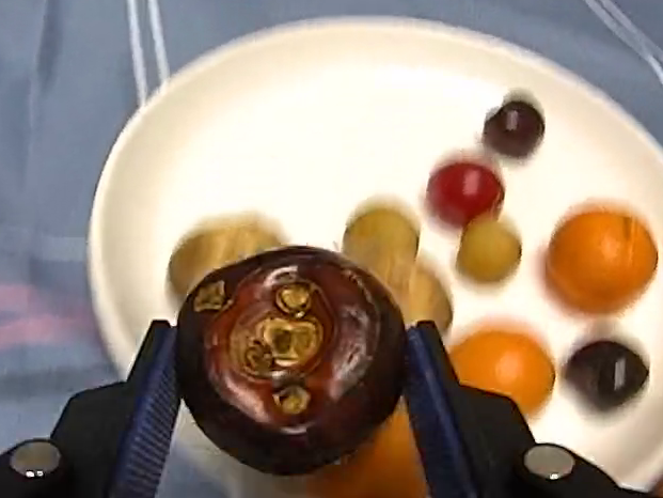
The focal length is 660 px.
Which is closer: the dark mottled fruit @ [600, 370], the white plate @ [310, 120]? The dark mottled fruit
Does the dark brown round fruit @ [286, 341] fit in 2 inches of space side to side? Yes
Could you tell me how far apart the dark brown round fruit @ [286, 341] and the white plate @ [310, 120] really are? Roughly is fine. 8 inches
